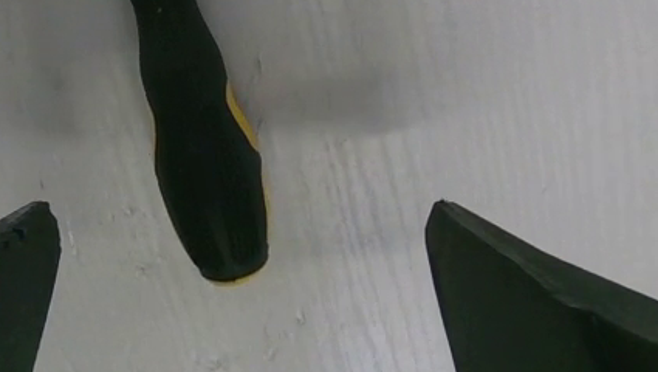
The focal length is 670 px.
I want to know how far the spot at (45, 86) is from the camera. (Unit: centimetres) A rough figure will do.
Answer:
16 centimetres
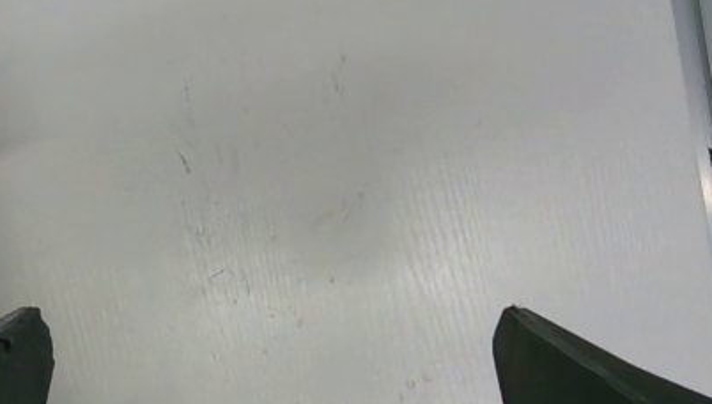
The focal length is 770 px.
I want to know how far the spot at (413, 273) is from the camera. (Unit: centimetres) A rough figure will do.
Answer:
46 centimetres
